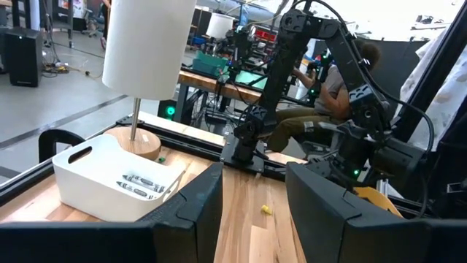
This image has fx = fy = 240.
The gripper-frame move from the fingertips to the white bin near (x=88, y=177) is 9.5 inches left, 5.3 inches down and 8.8 inches forward.
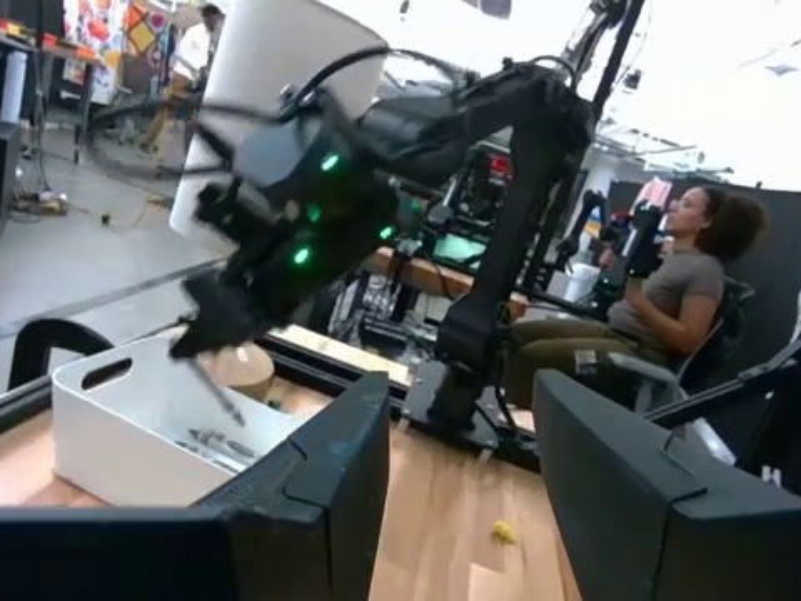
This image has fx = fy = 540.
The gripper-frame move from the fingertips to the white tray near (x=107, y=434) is 9.4 inches left, 6.7 inches down and 9.5 inches forward.
